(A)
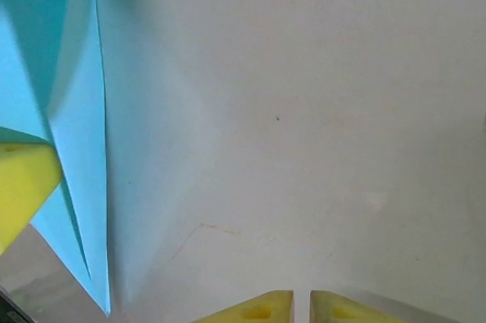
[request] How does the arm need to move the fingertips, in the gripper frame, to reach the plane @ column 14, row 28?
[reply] The fingertips need to go 3.4 inches left, 2.0 inches up and 2.4 inches forward.
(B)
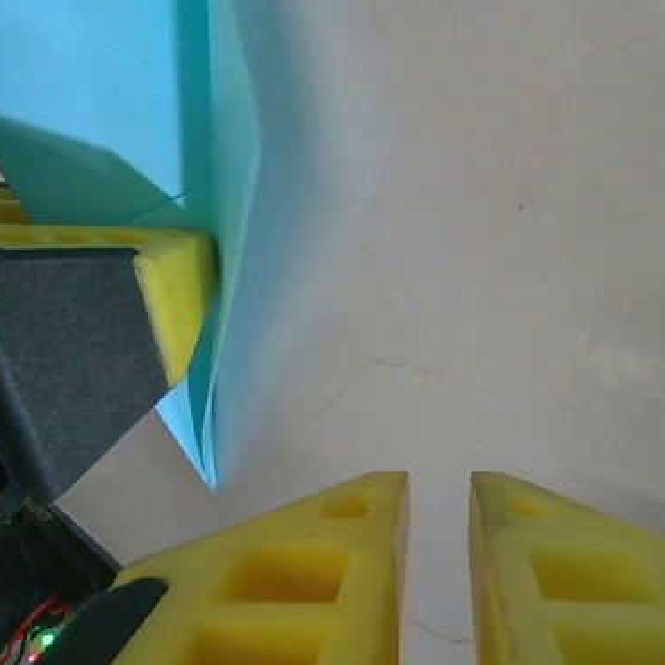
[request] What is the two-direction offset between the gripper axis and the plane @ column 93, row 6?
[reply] Move 2.9 inches left and 2.1 inches up to align with the plane @ column 93, row 6.
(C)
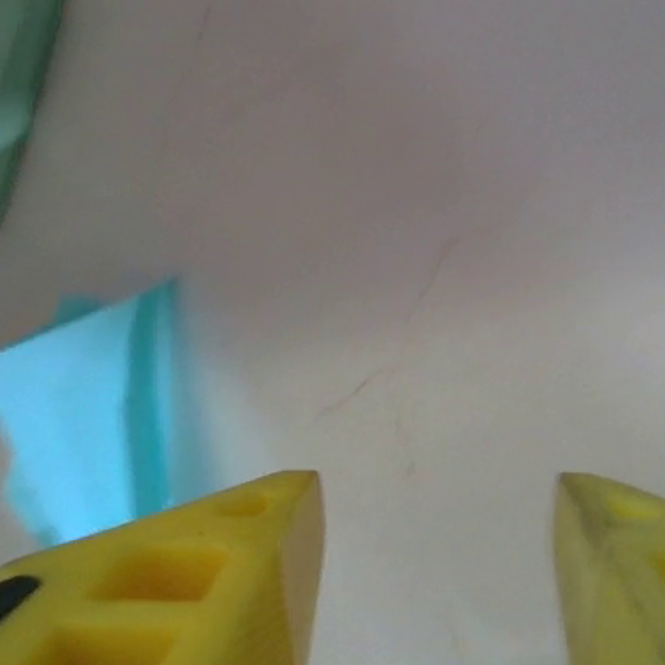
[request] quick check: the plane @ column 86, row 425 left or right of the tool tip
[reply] Looks like left.
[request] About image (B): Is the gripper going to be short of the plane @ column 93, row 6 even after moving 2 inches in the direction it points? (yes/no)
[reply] Yes.
